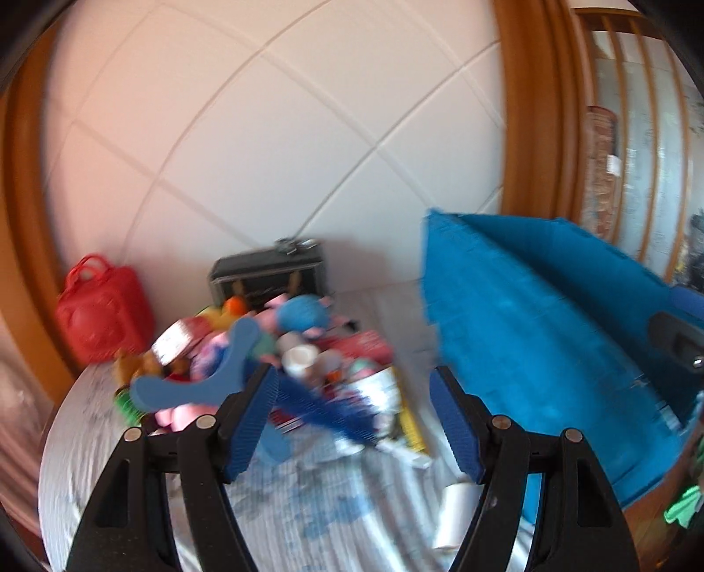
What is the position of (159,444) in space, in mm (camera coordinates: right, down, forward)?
(-62, 48, 61)

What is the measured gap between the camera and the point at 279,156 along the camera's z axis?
58.8 cm

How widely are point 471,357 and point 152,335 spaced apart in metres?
0.762

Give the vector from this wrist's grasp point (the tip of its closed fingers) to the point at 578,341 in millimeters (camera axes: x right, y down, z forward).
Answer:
(196, 3, 38)

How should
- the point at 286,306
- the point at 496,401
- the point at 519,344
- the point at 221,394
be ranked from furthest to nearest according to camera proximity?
1. the point at 286,306
2. the point at 221,394
3. the point at 496,401
4. the point at 519,344

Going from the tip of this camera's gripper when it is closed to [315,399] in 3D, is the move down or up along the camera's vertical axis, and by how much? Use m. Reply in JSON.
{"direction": "down", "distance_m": 0.124}

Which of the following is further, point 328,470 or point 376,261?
point 376,261

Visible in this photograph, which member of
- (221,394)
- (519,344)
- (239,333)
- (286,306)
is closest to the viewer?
(519,344)

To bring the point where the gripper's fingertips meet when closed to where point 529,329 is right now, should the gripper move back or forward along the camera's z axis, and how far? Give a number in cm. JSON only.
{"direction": "forward", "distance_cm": 10.4}

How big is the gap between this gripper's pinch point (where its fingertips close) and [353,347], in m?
0.393

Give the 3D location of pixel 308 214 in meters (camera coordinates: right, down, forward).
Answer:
(-0.112, -0.219, 0.683)

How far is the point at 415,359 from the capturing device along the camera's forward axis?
56.2 cm

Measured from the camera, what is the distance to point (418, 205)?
758 mm

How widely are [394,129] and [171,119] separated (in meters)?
0.588

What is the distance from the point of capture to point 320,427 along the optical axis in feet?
1.393

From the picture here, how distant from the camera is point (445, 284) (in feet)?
1.456

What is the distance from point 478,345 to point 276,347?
33.2 centimetres

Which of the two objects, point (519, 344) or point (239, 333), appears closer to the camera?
point (519, 344)

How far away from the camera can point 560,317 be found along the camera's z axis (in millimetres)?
193

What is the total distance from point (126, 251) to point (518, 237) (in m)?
1.031

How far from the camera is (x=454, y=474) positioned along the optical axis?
32.1cm

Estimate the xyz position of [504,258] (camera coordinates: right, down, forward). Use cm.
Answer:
(18.6, -4.7, 28.8)

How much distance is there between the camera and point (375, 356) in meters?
0.505

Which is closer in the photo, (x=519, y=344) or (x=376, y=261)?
(x=519, y=344)

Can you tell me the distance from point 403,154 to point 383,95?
0.182 meters

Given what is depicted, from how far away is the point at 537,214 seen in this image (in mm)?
744

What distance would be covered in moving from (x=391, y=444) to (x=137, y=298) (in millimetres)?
680
